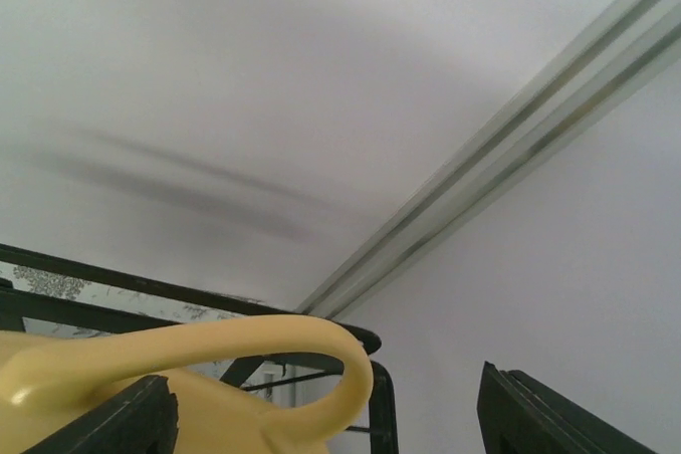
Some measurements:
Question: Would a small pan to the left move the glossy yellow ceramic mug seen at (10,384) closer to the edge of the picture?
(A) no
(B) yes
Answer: A

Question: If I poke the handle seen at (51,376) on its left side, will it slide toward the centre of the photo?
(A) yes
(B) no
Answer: A

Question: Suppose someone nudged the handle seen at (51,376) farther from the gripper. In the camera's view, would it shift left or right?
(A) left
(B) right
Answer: A

